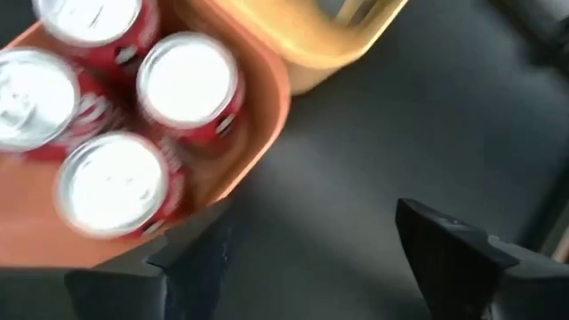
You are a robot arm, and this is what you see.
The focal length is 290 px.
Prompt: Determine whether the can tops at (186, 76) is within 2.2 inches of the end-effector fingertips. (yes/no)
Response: No

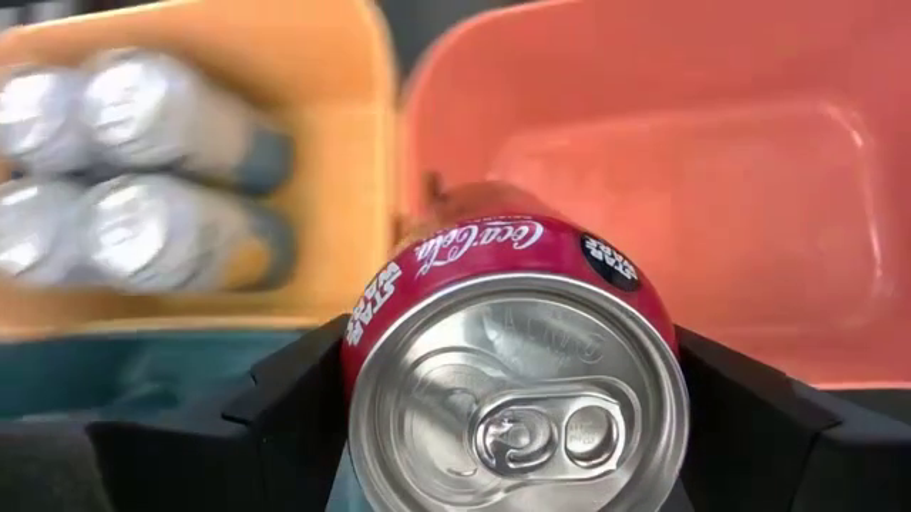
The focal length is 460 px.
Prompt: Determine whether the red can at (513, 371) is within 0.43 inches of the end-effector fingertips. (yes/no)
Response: No

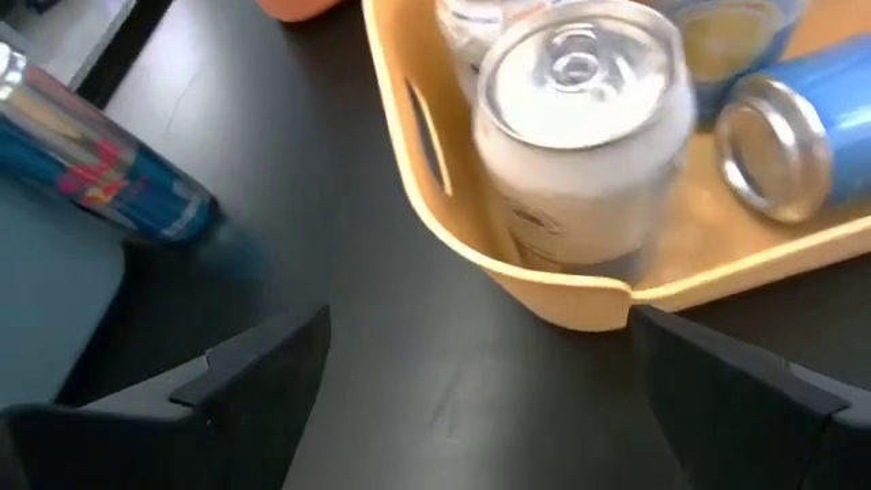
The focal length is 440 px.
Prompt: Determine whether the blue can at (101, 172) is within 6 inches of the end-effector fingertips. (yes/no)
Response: No

